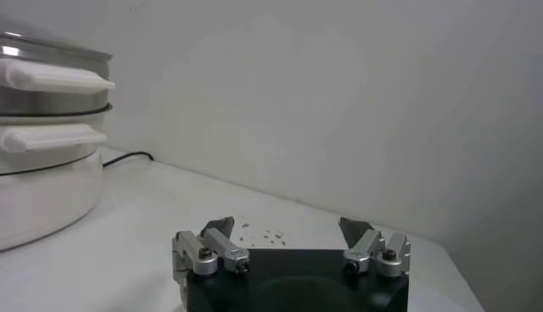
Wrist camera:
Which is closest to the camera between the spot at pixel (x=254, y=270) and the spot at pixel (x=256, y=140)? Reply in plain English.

Comparing the spot at pixel (x=254, y=270) with the spot at pixel (x=256, y=140), the nearer to the camera is the spot at pixel (x=254, y=270).

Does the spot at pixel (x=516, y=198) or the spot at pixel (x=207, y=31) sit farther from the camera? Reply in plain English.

Comparing how far the spot at pixel (x=516, y=198) and the spot at pixel (x=207, y=31) are from the camera, the farther is the spot at pixel (x=207, y=31).

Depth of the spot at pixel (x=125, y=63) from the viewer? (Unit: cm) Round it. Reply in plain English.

In this image, the depth of the spot at pixel (x=125, y=63) is roughly 64 cm.

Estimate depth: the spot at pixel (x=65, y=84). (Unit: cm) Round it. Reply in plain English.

The spot at pixel (x=65, y=84) is at a depth of 26 cm.

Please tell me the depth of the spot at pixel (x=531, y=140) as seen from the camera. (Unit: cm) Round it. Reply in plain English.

The z-distance from the camera to the spot at pixel (x=531, y=140) is 45 cm.

